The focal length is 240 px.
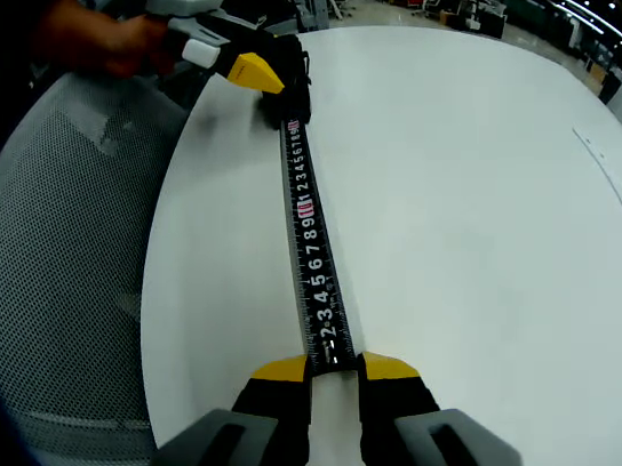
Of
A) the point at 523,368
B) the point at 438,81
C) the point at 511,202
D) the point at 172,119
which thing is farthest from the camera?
the point at 172,119

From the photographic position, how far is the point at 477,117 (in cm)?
20.4

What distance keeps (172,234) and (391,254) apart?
0.603 feet

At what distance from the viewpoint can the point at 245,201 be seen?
0.633ft

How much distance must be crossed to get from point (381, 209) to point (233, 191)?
0.124m

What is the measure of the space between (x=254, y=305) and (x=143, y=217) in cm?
18.6

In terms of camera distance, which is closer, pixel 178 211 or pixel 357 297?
pixel 357 297

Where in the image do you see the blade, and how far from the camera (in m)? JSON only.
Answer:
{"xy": [310, 233], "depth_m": 0.155}

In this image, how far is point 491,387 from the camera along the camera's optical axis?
0.095 metres

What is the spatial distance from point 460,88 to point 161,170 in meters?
0.408

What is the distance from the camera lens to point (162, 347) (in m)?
0.146

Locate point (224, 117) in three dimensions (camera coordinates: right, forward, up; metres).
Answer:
(-0.113, 0.271, 0.148)

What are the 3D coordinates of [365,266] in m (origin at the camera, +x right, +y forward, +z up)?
(0.034, 0.149, -0.021)

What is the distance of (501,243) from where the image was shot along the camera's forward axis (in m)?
0.136

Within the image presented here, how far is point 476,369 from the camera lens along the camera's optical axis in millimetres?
103

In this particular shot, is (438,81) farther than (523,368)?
Yes

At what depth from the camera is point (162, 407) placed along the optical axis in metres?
0.123

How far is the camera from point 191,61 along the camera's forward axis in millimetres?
151
